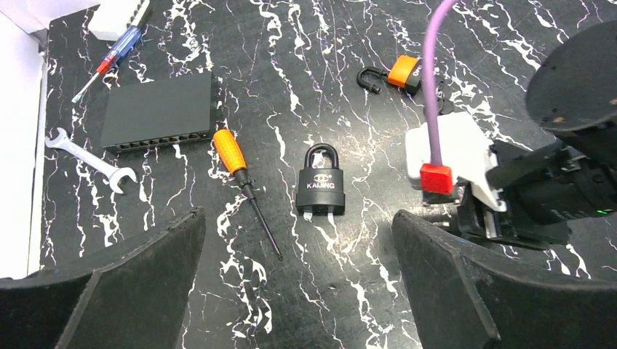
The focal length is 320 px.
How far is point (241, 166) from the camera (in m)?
0.39
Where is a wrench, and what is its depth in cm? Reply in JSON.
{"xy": [114, 174], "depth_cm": 43.0}
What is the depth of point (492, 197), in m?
0.22
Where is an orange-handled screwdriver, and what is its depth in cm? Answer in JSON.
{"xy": [228, 148], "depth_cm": 39.8}
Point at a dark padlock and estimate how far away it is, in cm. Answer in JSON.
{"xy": [320, 196], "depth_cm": 35.5}
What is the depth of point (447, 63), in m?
0.43
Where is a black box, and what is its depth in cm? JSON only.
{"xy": [157, 115], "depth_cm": 43.3}
